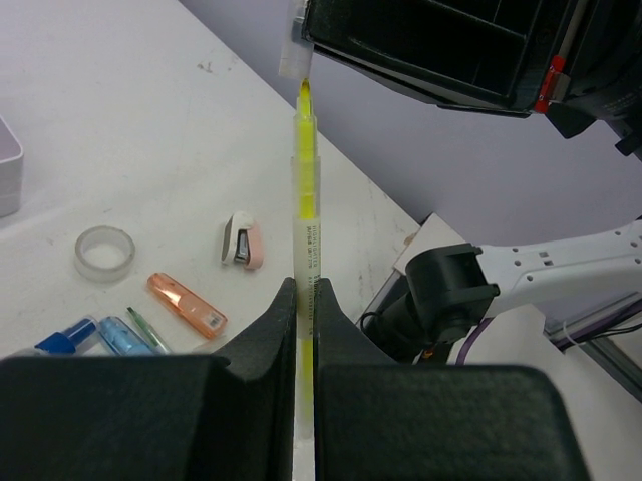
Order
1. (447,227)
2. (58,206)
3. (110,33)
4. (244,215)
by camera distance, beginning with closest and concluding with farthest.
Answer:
(58,206) → (244,215) → (110,33) → (447,227)

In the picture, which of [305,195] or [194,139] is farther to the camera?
[194,139]

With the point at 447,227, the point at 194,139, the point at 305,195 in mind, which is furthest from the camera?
the point at 447,227

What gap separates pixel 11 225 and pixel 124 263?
101 mm

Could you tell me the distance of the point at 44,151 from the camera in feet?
1.318

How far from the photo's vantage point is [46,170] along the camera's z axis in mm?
390

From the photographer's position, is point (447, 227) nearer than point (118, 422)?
No

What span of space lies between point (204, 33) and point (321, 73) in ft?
0.731

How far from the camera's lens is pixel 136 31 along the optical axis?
599 millimetres

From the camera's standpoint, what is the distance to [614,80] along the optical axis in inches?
7.23

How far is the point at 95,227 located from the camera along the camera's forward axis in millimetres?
365

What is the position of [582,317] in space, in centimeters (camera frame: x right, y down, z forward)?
(42.3, 12.3, 64.2)

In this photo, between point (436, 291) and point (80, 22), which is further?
point (80, 22)

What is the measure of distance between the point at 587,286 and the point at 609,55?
285 mm

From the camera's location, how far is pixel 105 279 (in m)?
0.353

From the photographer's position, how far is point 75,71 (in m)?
0.487

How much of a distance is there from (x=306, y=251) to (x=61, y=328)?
0.930ft

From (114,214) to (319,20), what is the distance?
36.1 cm

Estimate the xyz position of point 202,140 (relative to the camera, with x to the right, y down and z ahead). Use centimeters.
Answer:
(-17.0, -14.0, 53.0)

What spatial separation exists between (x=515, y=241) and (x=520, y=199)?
0.076 m

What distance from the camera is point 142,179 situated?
1.458ft

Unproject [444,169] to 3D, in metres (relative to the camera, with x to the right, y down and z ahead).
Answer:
(0.201, -0.126, 0.668)

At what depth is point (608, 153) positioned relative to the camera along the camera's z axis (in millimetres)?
549
